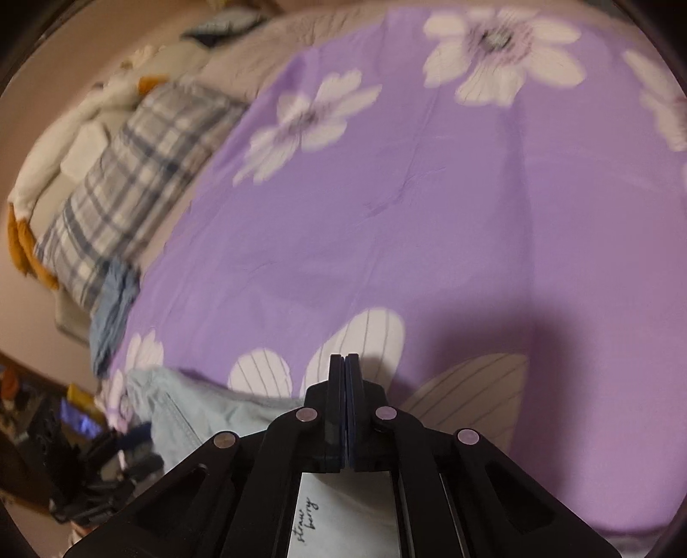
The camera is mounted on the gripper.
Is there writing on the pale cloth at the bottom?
Yes, there is dark writing on it.
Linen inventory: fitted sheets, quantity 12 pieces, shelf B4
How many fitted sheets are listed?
12 pieces
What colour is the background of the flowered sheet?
Purple
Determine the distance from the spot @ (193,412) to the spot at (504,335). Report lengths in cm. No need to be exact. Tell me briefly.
That's roughly 21 cm.
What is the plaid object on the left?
A pillow
